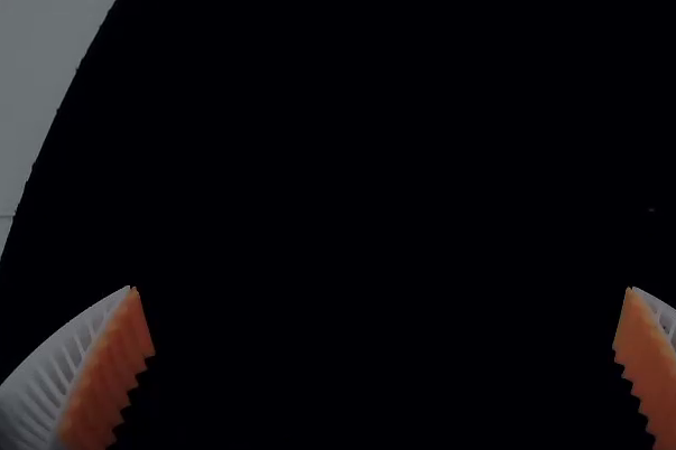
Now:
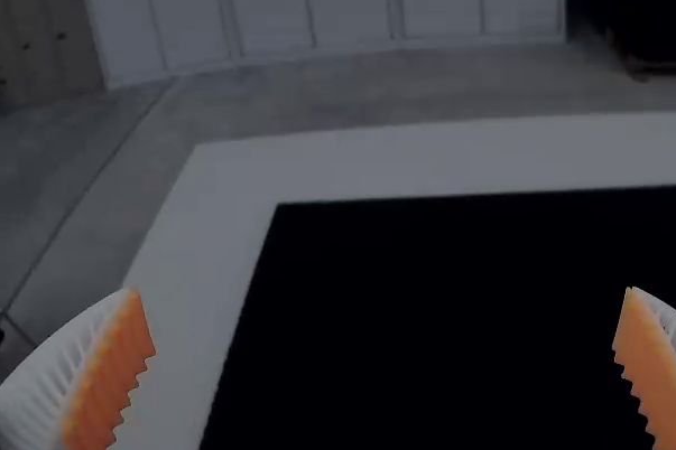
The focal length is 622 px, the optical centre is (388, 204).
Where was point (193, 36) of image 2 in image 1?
out of view
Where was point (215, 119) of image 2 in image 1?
out of view
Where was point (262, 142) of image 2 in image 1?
out of view
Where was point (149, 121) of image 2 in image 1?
out of view
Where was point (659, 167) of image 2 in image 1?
out of view
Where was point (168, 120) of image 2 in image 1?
out of view
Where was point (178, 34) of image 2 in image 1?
out of view
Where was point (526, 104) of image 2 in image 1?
out of view
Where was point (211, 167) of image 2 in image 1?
out of view
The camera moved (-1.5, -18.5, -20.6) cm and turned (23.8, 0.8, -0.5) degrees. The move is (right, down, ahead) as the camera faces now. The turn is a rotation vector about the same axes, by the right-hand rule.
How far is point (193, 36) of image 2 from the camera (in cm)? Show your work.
In image 1: out of view, so can't triangulate
Depth: about 351.3 cm
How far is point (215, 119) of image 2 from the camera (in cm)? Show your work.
In image 1: out of view, so can't triangulate
Depth: about 305.3 cm
